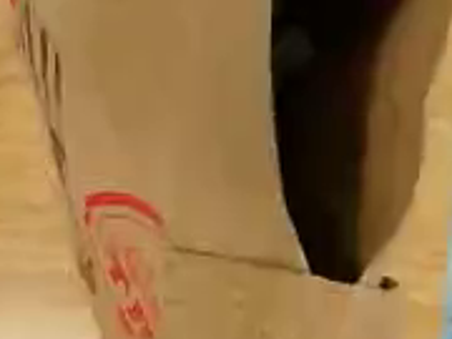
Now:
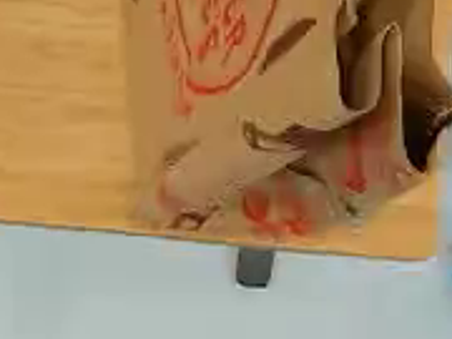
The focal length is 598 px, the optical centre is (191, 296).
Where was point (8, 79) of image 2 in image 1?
out of view
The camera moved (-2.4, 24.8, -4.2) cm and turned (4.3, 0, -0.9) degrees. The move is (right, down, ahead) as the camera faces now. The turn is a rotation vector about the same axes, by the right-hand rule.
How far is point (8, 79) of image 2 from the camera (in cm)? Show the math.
In image 1: out of view, so can't triangulate
Estimated depth ~ 53.5 cm
